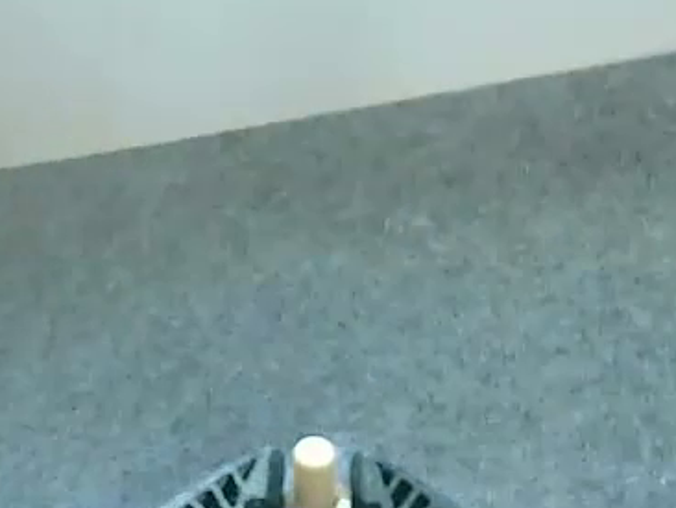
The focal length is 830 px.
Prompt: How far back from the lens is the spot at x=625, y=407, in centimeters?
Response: 32.1 cm

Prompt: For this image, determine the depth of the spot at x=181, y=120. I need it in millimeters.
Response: 538 mm

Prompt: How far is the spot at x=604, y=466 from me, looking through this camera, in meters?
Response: 0.309 m

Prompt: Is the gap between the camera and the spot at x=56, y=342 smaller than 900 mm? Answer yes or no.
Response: yes

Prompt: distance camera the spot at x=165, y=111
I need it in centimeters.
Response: 53.4 cm

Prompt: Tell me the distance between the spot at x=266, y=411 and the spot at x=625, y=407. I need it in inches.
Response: 6.2 in

